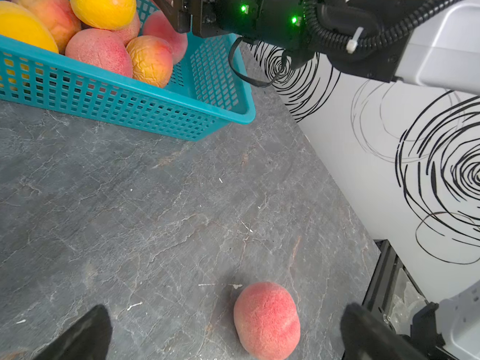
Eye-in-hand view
How much up-down offset separates the pink-red peach at (x=95, y=46) from the TCP's approach line in the tool frame (inches)?
3.4 in up
How much up-down offset separates the pink peach at (x=156, y=27) from the TCP's approach line in the tool frame (inches)?
4.4 in up
Along the direction of approach, how far does the pink-red peach at (x=95, y=46) lie ahead of the tips (inches)?
9.6 in
Could you tell me how far to the left or right the pink peach at (x=156, y=27) is from the fingers (inches)?
4.2 in to the left
